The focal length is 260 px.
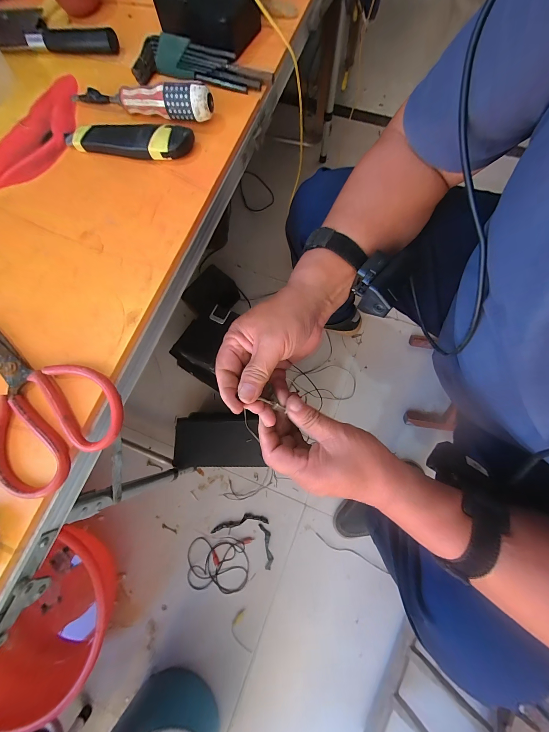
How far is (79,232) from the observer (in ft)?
0.95

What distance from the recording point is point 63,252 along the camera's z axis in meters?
0.28

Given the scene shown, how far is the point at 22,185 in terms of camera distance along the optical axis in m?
0.31

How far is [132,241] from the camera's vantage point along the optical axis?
0.29 m

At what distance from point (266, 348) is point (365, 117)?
3.890ft

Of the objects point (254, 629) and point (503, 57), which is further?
point (254, 629)

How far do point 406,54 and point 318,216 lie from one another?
146.9 centimetres

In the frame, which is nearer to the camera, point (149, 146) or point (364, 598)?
point (149, 146)

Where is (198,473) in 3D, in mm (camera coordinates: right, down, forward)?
(-214, 304, 734)

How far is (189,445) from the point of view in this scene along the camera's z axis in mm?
627

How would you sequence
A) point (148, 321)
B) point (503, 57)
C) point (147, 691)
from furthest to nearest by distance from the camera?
1. point (147, 691)
2. point (148, 321)
3. point (503, 57)

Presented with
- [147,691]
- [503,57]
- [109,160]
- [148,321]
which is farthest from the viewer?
[147,691]

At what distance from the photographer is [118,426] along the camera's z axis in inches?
9.17

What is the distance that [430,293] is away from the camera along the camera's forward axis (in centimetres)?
35.4

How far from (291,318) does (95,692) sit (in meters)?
1.00

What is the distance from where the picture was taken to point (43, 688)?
1.770 feet

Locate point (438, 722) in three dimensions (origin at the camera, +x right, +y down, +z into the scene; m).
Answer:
(0.338, 0.733, 0.536)

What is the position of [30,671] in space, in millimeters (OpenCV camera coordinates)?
(-547, 684, 583)

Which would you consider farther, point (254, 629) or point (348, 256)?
point (254, 629)

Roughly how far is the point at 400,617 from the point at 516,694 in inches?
20.08

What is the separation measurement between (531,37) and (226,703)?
3.567 feet

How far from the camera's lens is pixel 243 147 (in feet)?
1.08

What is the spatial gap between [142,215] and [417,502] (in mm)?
400
